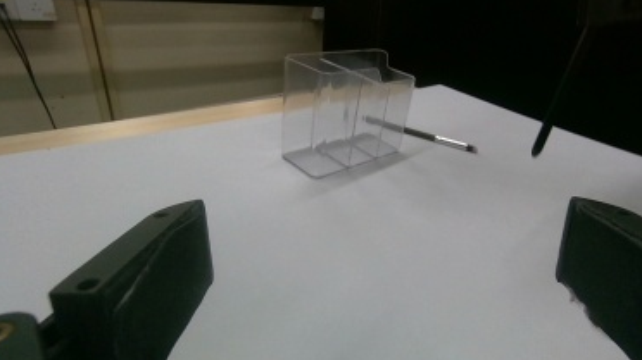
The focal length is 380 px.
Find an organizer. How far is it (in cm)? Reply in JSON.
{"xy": [347, 93], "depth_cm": 32.4}
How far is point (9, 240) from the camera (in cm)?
23.6
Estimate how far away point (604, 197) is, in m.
0.395
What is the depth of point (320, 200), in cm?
32.2
